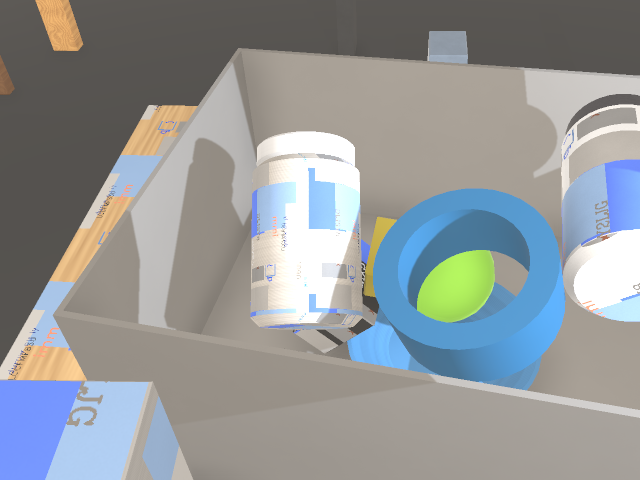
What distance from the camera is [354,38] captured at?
264.3cm

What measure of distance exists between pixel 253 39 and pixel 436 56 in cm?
102.9

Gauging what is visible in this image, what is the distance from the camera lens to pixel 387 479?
38.4 centimetres

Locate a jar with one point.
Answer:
(306, 233)

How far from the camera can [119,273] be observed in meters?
0.404

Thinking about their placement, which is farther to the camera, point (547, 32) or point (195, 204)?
point (547, 32)

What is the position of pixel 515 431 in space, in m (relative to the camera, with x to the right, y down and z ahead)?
(0.095, 0.093, 0.317)

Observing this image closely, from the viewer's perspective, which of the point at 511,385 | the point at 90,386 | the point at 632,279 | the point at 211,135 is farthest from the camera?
the point at 211,135

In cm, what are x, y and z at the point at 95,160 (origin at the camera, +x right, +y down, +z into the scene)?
(-78.2, -27.7, 227.2)

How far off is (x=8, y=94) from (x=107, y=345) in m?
2.621

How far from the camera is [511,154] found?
0.558m

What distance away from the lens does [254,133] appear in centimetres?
61.1

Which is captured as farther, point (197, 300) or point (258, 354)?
point (197, 300)

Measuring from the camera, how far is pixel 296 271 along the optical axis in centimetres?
40.7

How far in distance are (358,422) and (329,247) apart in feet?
0.376

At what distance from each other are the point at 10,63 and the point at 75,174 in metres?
0.964

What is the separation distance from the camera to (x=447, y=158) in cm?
57.7

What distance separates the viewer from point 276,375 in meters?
0.336
